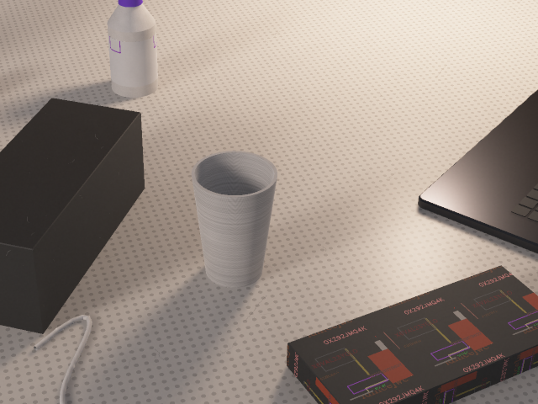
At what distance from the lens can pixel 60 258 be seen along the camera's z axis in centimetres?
99.4

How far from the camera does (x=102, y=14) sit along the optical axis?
1.565 metres

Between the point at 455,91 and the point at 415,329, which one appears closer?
the point at 415,329

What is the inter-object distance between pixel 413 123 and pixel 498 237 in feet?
0.815

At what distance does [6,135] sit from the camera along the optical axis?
1.278 meters

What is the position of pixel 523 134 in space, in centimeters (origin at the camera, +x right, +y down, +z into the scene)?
(30.2, -8.0, 128.2)

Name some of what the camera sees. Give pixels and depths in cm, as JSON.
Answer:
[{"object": "cup", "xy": [234, 216], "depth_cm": 98.9}]

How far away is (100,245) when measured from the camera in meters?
1.086

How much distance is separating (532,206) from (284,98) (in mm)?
364

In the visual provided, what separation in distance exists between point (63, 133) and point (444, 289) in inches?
16.19

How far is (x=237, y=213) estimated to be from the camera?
3.237 ft

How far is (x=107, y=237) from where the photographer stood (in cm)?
110.1

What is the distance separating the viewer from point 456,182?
1191 mm

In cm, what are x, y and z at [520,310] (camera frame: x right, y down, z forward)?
(23.0, 9.9, 98.5)

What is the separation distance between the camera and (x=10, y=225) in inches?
37.79

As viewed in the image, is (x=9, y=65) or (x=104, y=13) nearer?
(x=9, y=65)

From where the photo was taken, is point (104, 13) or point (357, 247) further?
point (104, 13)

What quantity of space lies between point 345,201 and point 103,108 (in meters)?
0.278
